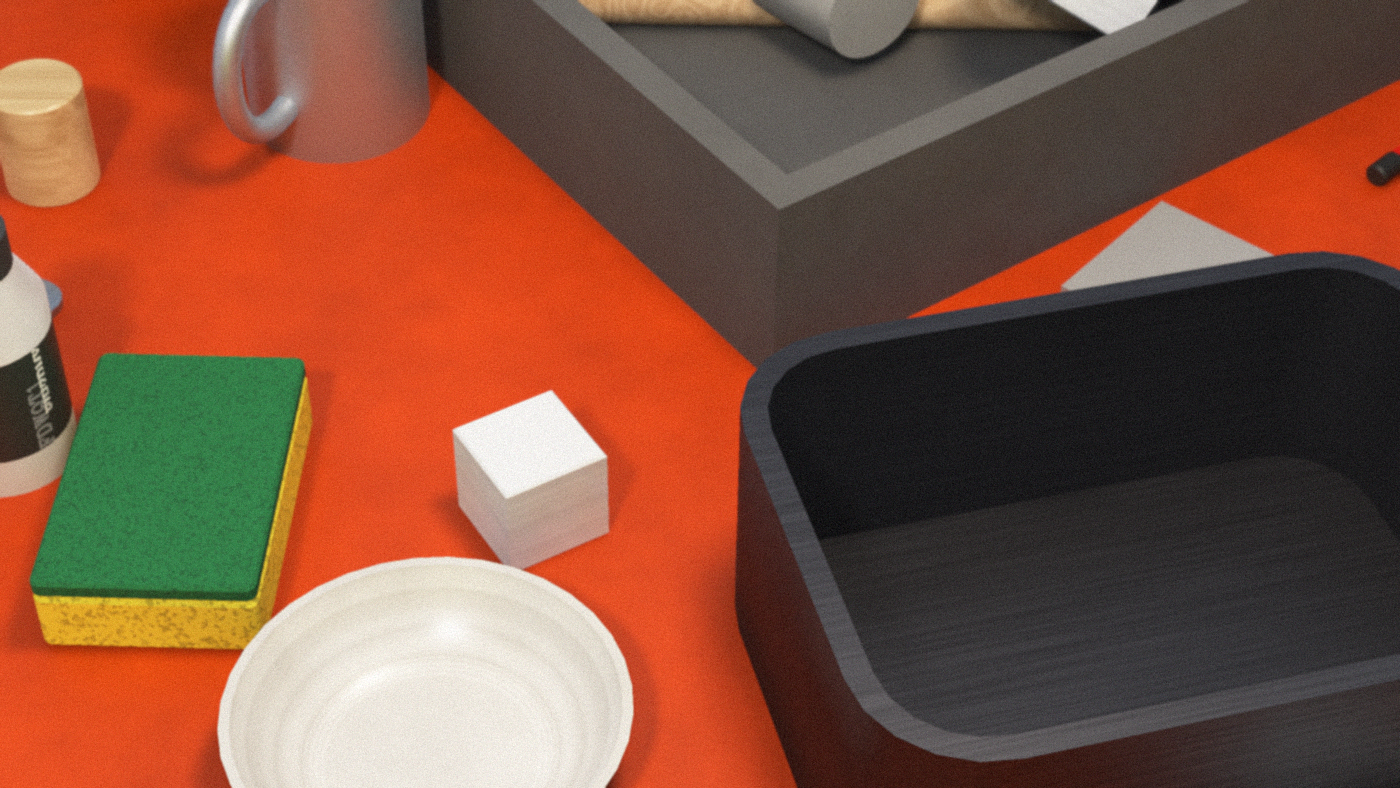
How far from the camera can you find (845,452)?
0.738 metres

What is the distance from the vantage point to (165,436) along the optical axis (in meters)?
0.758

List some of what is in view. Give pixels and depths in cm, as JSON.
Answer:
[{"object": "sponge", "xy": [174, 502], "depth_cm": 73.6}, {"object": "cylinder", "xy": [46, 134], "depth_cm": 86.5}]

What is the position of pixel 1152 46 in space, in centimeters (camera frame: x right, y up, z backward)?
(15.8, 12.1, -84.1)

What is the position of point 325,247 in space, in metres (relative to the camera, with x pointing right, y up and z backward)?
(-0.135, 0.053, -0.872)

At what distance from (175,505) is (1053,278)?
1.058 ft

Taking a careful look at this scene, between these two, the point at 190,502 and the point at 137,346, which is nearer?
the point at 190,502

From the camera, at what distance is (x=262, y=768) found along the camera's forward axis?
67.7 centimetres

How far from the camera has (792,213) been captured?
775 mm

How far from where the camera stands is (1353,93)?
939mm

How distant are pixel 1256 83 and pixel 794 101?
175mm

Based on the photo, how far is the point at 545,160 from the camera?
90.0cm

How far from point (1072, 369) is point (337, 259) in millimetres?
279

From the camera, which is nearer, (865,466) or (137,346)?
(865,466)

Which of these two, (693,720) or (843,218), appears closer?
(693,720)

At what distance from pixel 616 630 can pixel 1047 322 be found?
16.1cm

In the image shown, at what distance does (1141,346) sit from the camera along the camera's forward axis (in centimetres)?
74.1

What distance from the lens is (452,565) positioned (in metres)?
0.721
